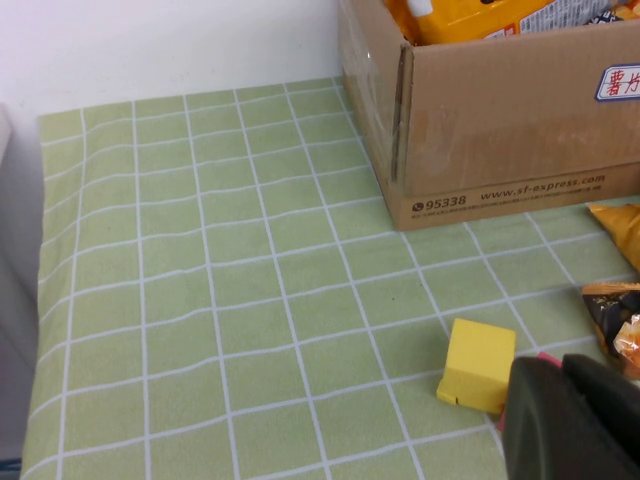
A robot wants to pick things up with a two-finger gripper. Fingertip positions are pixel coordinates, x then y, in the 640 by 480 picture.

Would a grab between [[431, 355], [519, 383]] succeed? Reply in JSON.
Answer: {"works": true}

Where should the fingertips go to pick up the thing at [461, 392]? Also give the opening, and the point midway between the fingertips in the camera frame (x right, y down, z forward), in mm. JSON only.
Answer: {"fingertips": [[426, 361], [523, 388]], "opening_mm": 59, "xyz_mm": [97, 79, 378]}

